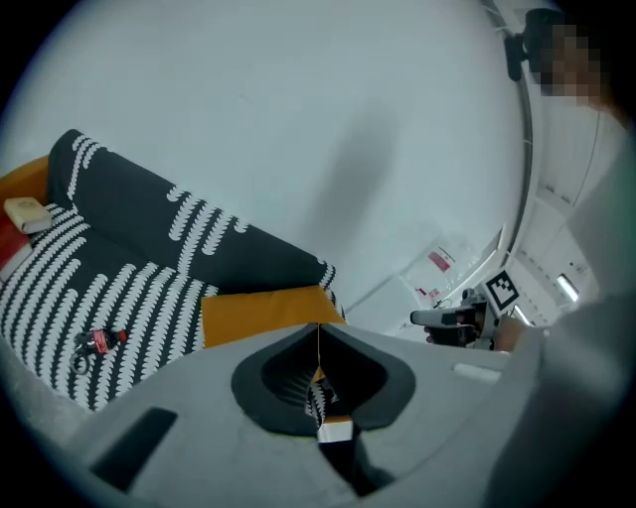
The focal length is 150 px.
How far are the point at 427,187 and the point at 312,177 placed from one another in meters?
0.592

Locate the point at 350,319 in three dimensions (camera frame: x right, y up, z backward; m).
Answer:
(0.241, -0.525, -1.066)

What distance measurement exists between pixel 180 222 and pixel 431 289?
1253 millimetres

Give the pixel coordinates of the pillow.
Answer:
(264, 314)

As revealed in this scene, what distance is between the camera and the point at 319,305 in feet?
1.933

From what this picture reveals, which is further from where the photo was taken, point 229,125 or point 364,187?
point 364,187

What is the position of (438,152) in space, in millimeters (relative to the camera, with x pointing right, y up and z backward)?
(569, 469, -520)

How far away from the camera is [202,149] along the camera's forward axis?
0.351 metres

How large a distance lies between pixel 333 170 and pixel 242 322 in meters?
0.604

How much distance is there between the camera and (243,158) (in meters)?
0.411

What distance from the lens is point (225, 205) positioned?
0.485m

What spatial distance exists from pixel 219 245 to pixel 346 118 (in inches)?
24.75

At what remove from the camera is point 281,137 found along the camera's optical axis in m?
0.404

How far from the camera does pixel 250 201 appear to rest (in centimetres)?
50.3

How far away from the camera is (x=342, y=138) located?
44.3cm

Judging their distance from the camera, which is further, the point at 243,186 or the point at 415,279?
the point at 415,279

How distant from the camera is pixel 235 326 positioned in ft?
1.294

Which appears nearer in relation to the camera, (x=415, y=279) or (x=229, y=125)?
(x=229, y=125)
